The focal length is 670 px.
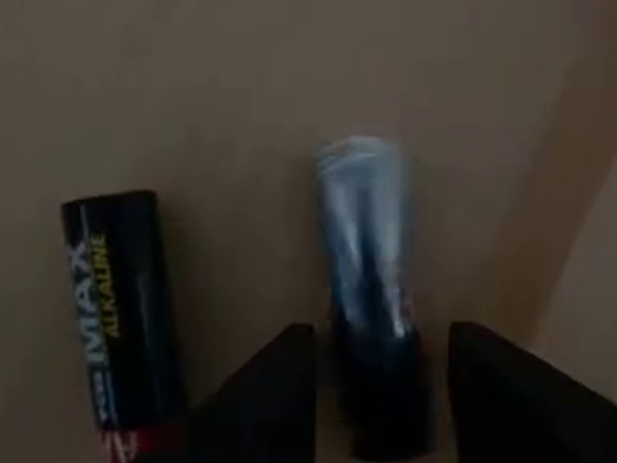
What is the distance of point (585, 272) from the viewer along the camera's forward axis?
0.385 ft

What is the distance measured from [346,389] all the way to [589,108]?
2.58 inches

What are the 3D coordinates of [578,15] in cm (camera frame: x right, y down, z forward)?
(4.8, -3.8, 11.7)

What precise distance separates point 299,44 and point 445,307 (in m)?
0.05

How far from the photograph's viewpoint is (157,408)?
0.323 feet

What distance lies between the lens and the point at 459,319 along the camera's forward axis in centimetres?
11.5

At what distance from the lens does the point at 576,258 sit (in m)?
0.12

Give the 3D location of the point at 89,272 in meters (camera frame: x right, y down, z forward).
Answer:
(-0.032, 0.006, 0.098)

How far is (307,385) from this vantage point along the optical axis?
91 mm

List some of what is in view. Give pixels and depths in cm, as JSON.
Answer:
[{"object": "silver-grey battery", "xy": [367, 280], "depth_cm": 10.3}, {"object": "black-and-red battery", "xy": [116, 324], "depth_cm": 9.8}]

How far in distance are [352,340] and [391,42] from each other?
0.05m

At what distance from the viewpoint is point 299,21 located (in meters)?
0.11

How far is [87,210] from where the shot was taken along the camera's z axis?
0.10 meters

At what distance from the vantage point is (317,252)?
0.11 m

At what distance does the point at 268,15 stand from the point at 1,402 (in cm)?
7.7
